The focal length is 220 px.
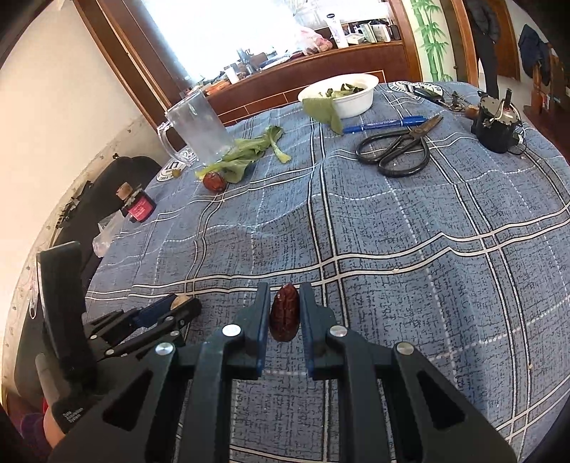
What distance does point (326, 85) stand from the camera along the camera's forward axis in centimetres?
36.0

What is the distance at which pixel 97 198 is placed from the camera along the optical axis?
886 mm

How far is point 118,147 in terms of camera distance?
111.1cm

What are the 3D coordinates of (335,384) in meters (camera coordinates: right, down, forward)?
(0.035, 0.099, 0.117)

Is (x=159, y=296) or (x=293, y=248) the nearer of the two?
(x=293, y=248)

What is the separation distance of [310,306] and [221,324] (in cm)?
11.5

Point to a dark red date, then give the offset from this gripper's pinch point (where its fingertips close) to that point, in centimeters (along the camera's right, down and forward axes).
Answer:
(284, 312), offset (0.0, 0.3, -2.1)

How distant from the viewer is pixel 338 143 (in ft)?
0.920

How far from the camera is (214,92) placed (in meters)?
0.812

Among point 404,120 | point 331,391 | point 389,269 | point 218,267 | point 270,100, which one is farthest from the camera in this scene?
point 270,100

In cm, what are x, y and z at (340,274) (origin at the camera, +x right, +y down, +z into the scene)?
(4.4, 3.0, 16.1)

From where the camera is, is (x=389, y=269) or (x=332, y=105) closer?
(x=389, y=269)

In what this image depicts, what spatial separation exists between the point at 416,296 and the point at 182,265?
250 mm

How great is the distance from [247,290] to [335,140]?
0.776ft

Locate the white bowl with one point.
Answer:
(341, 93)

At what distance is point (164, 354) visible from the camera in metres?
0.060

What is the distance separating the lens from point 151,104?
106.4cm

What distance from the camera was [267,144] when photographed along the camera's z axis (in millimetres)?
354

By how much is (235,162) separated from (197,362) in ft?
1.015
